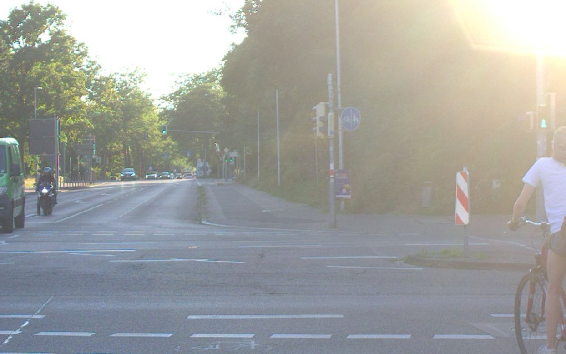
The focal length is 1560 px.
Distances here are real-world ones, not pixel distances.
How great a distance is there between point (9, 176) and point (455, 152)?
552 inches

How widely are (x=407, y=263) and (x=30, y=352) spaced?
11.2 m

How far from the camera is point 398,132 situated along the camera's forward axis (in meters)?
47.1

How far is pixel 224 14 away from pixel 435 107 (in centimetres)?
996

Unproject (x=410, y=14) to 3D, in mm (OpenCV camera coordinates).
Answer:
(4151, -5255, 50988)

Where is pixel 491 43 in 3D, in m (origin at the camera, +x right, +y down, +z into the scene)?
(6.69, -4.26, 50.30)

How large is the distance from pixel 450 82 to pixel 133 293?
28075 mm

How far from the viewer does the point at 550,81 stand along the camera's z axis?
43.6m

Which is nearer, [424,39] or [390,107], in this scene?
[390,107]

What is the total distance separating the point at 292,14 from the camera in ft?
166

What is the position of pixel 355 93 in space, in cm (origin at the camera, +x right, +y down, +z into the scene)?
(224, -253, 4806)

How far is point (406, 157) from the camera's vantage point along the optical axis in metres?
45.5

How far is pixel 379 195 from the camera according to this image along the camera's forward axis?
4735 cm

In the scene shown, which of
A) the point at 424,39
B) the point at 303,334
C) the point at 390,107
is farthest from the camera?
the point at 424,39

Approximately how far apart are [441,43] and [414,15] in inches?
51.6

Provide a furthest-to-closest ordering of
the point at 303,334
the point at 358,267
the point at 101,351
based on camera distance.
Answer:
1. the point at 358,267
2. the point at 303,334
3. the point at 101,351

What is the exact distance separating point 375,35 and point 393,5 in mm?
1227

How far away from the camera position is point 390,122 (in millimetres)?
47211

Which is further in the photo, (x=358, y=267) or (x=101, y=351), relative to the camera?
(x=358, y=267)

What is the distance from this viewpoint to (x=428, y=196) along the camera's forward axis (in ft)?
148

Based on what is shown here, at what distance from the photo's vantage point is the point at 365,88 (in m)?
48.3

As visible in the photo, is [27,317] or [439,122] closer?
[27,317]

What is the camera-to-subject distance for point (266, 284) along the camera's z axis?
1980cm
